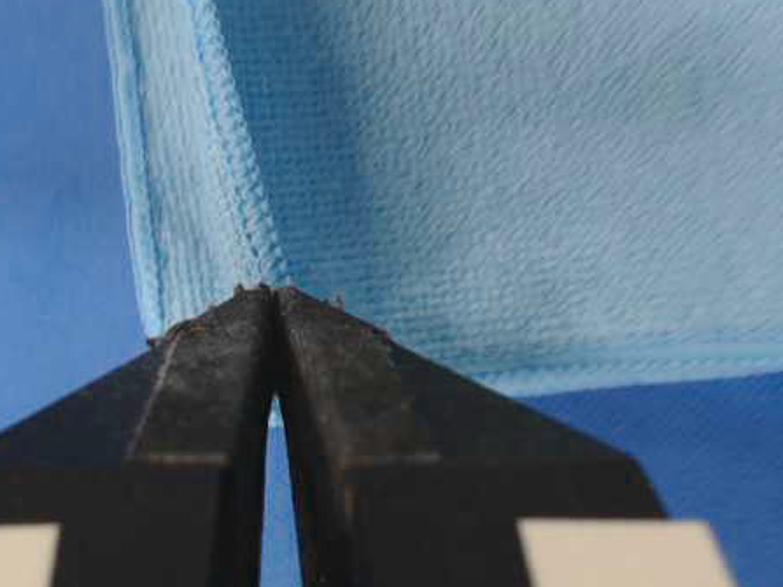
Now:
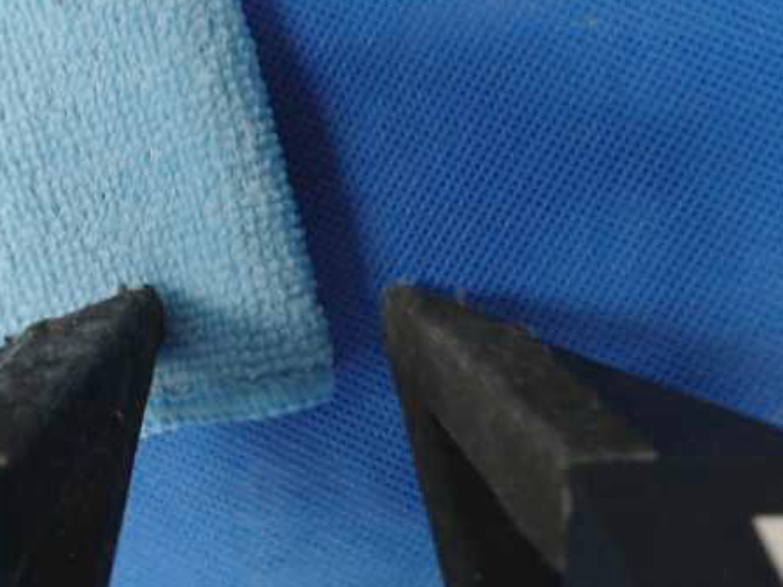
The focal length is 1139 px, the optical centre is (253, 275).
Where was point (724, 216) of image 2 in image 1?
out of view
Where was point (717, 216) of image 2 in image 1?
out of view
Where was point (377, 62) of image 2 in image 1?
out of view
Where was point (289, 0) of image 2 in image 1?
out of view
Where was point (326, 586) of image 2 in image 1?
out of view
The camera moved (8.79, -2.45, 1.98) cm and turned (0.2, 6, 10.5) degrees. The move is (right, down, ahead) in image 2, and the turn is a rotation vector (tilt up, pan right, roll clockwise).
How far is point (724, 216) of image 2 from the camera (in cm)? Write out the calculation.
In image 1: out of view, so can't triangulate
Depth by eye ≈ 15.3 cm
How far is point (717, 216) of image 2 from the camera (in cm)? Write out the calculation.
In image 1: out of view, so can't triangulate
Depth by eye ≈ 15.3 cm
